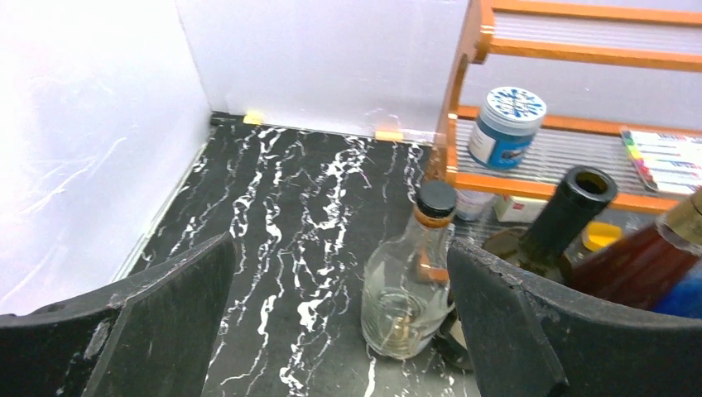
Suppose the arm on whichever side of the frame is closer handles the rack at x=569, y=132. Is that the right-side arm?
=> yes
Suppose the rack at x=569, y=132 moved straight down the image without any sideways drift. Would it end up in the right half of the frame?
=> yes
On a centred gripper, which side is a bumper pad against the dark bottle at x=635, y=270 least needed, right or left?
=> left
